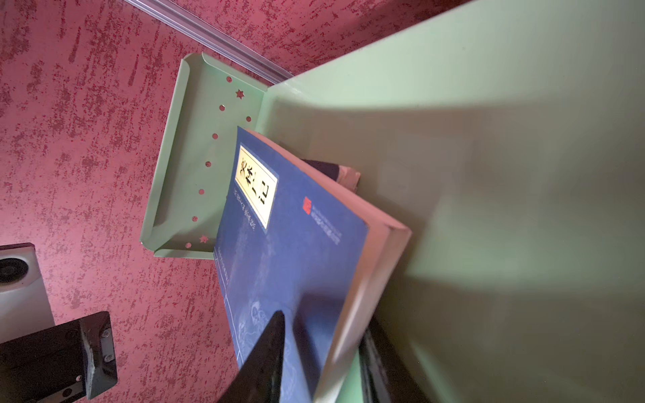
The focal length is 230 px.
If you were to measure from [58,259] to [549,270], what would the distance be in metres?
0.731

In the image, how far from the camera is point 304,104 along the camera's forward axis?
0.605 ft

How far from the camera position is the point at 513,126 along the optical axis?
69 mm

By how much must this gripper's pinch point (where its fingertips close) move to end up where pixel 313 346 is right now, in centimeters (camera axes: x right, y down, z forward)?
(-0.1, 0.2, -1.0)

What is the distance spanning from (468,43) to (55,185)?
0.680 metres

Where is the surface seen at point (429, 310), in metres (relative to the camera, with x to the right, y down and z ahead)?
(0.041, 0.039, 0.083)

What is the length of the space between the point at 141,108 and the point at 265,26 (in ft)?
1.044

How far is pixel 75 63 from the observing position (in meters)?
0.432

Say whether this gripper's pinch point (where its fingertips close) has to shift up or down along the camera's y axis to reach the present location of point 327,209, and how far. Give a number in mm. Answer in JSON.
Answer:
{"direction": "up", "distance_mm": 45}

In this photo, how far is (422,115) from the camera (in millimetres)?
96

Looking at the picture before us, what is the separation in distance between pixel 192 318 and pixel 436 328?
74.5 cm

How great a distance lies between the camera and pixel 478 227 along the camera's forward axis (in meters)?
0.073

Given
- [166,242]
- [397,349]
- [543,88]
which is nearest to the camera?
[543,88]

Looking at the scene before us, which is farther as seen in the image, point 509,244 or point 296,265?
point 296,265

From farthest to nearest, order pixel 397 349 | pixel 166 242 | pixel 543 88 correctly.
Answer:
pixel 166 242, pixel 397 349, pixel 543 88

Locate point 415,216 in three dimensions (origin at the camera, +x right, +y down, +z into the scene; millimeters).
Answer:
(39, 8, 92)

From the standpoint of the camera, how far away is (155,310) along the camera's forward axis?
1.920ft

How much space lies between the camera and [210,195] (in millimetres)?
262

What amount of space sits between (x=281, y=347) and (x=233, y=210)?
0.154m

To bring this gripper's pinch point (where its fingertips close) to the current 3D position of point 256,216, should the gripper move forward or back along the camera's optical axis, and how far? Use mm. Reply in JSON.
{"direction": "forward", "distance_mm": 66}

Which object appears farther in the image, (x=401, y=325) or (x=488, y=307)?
(x=401, y=325)

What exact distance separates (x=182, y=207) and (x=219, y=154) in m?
0.067

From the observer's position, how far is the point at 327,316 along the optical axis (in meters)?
0.080

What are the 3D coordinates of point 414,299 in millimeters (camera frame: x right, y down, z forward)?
(37, 38, 88)

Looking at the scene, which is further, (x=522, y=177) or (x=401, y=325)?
(x=401, y=325)

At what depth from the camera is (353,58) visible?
0.140 metres

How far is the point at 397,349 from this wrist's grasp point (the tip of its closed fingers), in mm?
34
